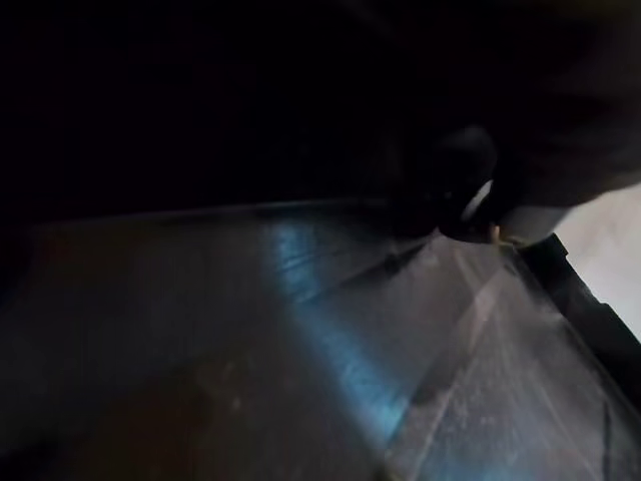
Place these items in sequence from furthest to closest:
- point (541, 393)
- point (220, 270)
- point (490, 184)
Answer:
point (541, 393), point (490, 184), point (220, 270)

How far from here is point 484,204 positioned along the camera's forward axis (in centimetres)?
9.2

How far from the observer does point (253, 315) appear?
6.2 centimetres

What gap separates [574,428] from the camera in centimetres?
11.9

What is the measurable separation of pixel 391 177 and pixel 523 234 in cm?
4.1

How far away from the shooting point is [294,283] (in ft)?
0.23

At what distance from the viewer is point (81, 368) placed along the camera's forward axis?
0.04 metres

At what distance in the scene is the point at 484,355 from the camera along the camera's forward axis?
0.12m

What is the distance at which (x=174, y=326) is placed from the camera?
0.170ft

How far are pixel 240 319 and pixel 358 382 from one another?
0.101 feet

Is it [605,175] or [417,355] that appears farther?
[417,355]

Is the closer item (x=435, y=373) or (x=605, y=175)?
(x=605, y=175)

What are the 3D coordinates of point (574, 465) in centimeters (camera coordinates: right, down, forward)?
(8.7, 7.7, 10.7)

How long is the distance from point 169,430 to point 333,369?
3.3 cm

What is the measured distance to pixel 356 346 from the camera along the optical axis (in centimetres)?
7.4

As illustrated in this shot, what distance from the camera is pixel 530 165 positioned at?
64mm

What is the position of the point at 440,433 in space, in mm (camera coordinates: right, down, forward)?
(28, 47, 77)

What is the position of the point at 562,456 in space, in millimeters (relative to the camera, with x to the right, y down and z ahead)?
(80, 72, 104)

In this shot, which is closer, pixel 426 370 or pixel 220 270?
pixel 220 270

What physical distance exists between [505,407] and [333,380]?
0.241 feet

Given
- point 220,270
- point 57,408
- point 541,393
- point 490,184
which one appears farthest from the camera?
point 541,393

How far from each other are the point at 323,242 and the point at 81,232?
1.95 inches

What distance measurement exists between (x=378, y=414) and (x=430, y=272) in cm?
5.8
